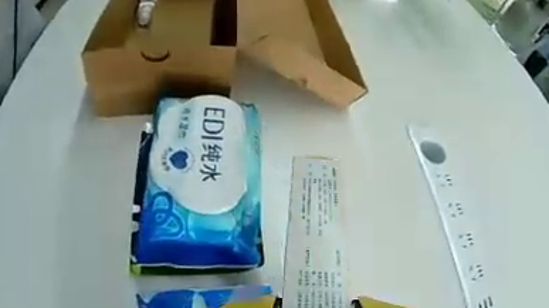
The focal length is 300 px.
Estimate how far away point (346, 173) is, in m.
0.326
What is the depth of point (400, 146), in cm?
37.5
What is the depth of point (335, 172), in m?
0.159
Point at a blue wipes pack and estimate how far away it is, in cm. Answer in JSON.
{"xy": [199, 180], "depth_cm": 19.7}
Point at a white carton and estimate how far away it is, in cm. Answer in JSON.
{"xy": [315, 261], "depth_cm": 11.8}
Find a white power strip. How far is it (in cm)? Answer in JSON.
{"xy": [456, 227], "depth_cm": 33.2}
